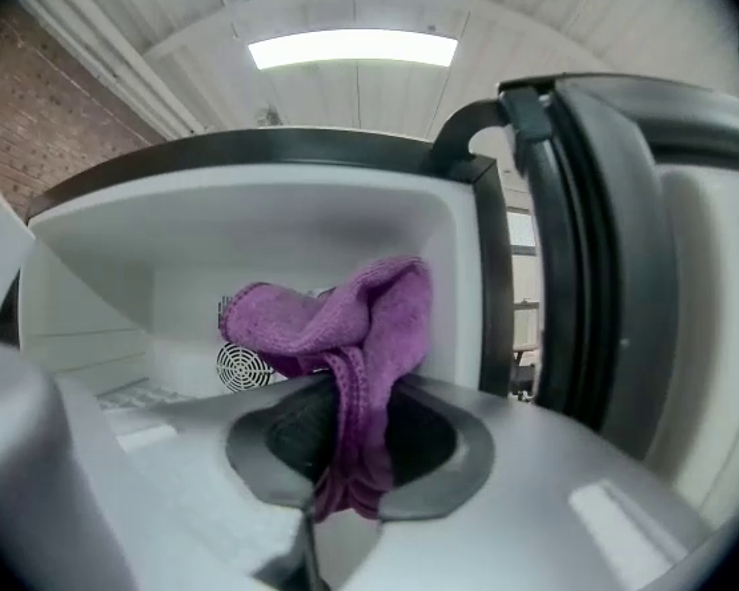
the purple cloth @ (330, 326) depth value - 8.4 cm
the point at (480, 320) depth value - 7.3 cm
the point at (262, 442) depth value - 4.3 cm
